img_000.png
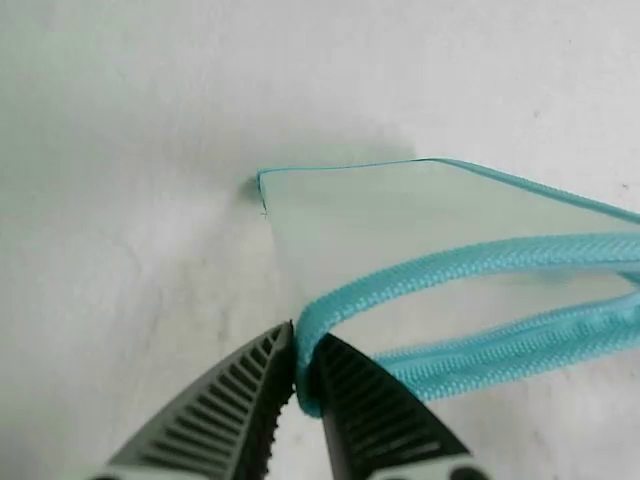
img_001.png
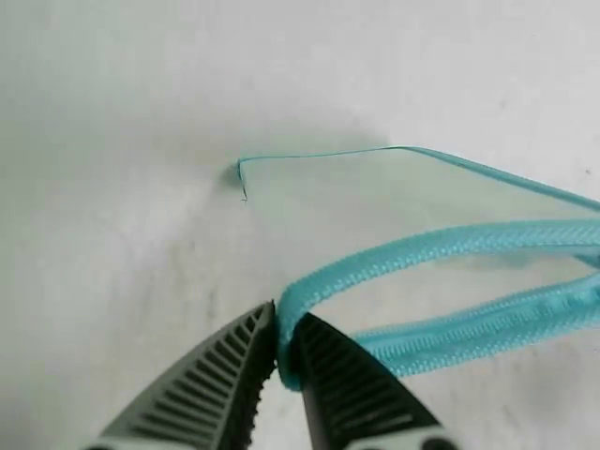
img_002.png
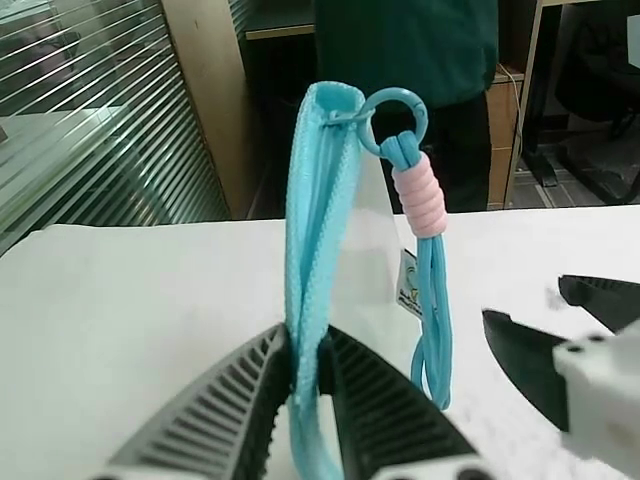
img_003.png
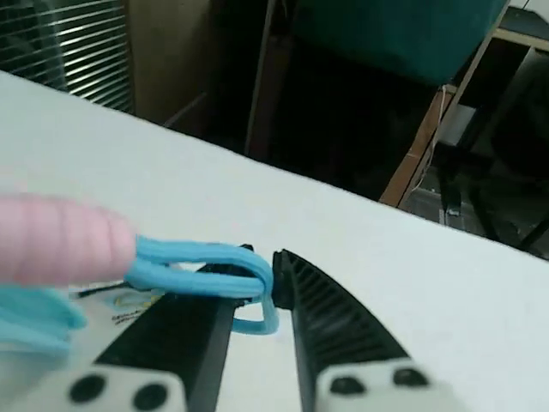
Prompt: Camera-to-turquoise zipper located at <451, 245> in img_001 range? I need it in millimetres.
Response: 136 mm.

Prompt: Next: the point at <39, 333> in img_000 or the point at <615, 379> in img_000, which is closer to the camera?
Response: The point at <39, 333> in img_000.

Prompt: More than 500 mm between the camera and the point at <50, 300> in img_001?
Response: Nope.

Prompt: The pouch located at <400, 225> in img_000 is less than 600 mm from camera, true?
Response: Yep.

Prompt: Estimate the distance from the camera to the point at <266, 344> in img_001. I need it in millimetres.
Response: 121 mm.

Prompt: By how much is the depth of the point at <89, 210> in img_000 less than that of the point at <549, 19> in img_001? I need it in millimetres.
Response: 66 mm.

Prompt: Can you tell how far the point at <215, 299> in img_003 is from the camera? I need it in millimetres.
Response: 113 mm.

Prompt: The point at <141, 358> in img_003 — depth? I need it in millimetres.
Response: 85 mm.

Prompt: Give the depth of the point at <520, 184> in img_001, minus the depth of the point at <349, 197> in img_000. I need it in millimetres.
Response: 51 mm.

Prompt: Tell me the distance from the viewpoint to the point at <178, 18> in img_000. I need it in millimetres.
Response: 324 mm.

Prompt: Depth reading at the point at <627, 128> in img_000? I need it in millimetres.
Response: 357 mm.

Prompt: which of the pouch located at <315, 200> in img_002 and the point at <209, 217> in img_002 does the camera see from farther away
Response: The point at <209, 217> in img_002.

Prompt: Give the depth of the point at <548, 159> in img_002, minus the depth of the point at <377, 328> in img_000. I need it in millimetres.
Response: 1730 mm.

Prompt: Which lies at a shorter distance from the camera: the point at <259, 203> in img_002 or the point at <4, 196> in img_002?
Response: The point at <4, 196> in img_002.

